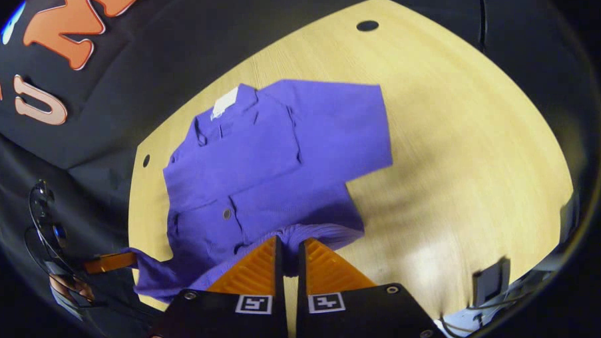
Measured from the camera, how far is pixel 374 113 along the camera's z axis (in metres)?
0.295

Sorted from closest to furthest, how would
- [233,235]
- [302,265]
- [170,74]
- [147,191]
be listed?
1. [302,265]
2. [233,235]
3. [170,74]
4. [147,191]

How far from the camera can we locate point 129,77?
381 mm

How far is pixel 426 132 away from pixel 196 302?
31.0cm

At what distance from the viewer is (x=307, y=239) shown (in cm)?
14.4

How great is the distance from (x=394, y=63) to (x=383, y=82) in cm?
5.9

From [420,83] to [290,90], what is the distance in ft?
0.805

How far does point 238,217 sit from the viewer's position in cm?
32.7

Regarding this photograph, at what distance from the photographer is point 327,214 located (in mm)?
274

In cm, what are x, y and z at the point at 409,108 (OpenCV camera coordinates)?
(16.5, -9.7, 27.7)

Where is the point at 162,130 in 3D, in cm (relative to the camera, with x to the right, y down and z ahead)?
(-48.2, -14.2, 62.6)

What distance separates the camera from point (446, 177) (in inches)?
8.79

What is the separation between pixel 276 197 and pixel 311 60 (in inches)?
13.20

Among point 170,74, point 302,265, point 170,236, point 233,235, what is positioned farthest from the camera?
point 170,74

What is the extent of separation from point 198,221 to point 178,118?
1.414ft

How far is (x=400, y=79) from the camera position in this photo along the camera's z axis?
30.1 centimetres

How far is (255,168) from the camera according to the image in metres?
0.356

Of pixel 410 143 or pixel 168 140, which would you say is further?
pixel 168 140

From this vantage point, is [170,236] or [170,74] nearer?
[170,236]

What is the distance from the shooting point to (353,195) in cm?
27.3

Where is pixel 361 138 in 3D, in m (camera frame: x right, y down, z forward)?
(0.086, -0.048, 0.292)

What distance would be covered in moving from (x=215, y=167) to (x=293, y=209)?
20.1 centimetres

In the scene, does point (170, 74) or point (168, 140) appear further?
point (168, 140)
